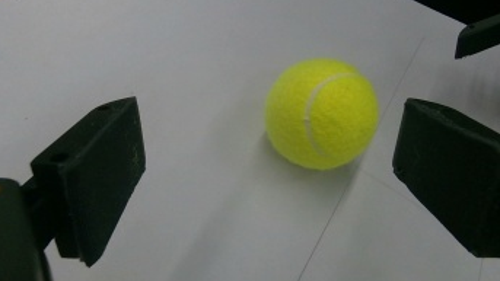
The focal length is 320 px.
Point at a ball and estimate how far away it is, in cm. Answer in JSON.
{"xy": [321, 114], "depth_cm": 16.2}
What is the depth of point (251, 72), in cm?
25.0
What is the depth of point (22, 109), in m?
0.198
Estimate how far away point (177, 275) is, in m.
0.161
